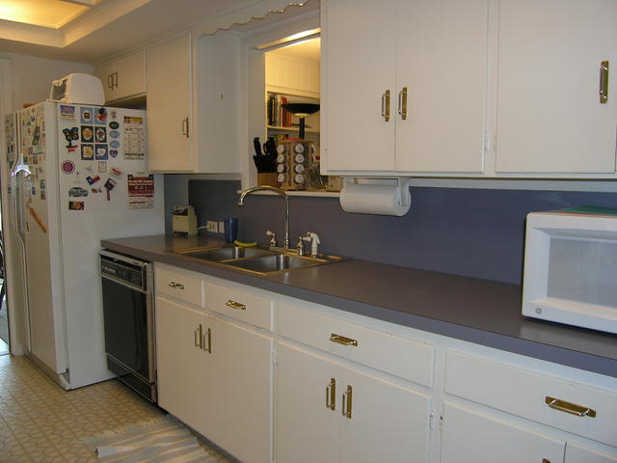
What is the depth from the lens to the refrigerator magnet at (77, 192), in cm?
308.0
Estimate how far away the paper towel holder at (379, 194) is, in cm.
218.8
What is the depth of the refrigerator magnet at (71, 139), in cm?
302.8
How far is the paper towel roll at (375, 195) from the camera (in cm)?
218.6
